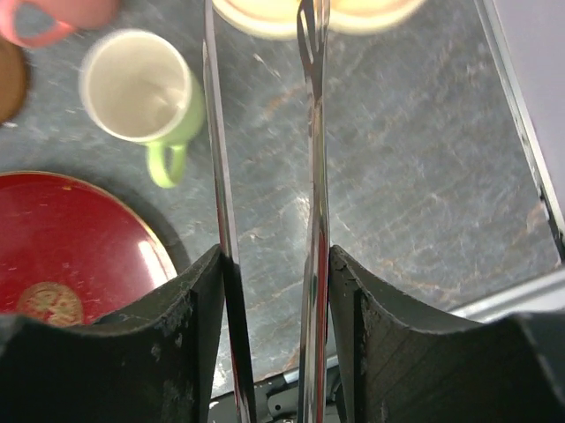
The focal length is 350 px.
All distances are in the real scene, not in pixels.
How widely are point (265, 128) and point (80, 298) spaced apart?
26.6 centimetres

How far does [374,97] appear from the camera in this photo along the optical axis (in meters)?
0.36

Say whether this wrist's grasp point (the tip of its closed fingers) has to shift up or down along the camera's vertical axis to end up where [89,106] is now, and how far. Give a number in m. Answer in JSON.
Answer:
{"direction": "up", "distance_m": 0.098}

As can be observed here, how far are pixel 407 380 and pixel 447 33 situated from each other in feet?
1.31

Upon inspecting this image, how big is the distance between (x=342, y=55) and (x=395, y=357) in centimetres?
35.3

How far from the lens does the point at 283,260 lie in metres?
0.37

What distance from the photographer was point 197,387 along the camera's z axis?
0.311ft

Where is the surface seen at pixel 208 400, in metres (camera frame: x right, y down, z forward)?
(-0.023, 0.061, 0.111)

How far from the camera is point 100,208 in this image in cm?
35.8

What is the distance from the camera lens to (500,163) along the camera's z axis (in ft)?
1.21

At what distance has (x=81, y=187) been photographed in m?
0.35

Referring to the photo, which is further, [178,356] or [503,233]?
[503,233]

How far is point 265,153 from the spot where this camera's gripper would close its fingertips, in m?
0.23

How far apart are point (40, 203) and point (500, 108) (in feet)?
1.63

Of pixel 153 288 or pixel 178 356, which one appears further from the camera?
pixel 153 288

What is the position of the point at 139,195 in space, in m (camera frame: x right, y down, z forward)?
(-0.150, -0.019, 0.364)

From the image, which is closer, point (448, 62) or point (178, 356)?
point (178, 356)

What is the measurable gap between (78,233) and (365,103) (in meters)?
0.33

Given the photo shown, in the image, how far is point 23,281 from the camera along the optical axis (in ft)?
1.19

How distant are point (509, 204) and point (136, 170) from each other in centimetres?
40.1

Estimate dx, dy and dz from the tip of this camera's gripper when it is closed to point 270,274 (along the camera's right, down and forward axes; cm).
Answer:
(-0.9, 4.9, 22.2)

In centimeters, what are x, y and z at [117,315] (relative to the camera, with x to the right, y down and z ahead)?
(-3.7, 2.4, 7.8)

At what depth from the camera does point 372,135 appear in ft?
1.19

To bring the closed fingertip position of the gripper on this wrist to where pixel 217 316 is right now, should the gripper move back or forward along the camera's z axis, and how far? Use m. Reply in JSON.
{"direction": "back", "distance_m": 0.025}

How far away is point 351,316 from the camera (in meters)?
0.10
